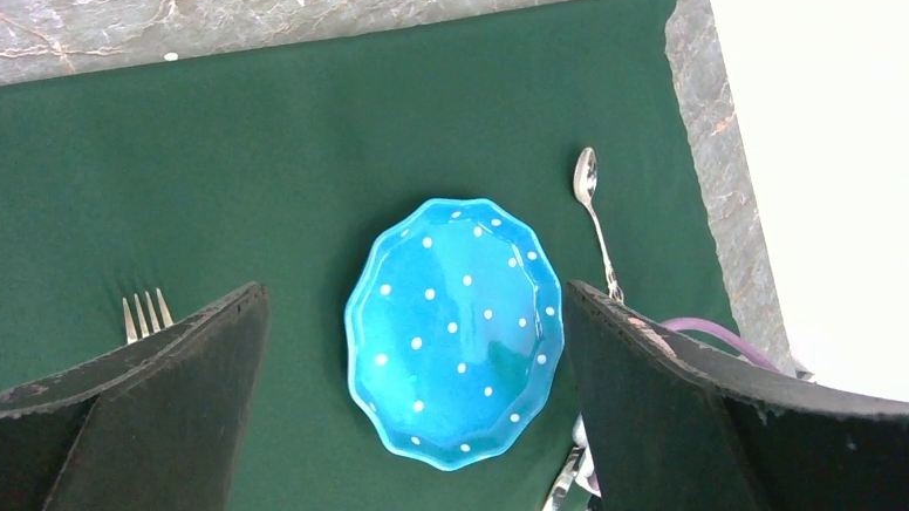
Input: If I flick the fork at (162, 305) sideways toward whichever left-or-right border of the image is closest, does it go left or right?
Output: left
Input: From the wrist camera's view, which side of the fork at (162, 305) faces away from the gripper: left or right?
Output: left
